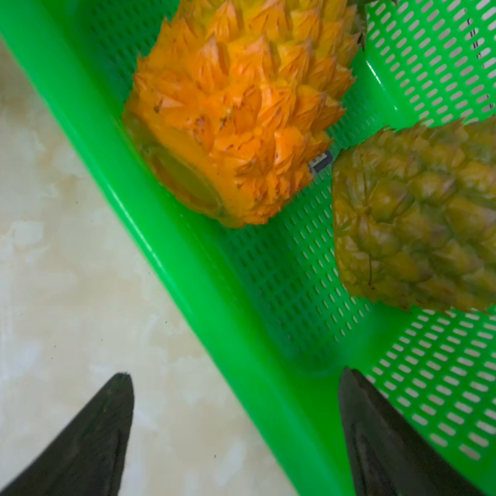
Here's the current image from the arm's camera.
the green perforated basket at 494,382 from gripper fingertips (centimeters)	15.7
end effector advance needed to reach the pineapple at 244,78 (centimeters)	7.2
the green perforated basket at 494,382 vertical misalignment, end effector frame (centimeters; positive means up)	-5.7
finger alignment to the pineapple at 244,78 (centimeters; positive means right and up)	[0.2, 8.2]
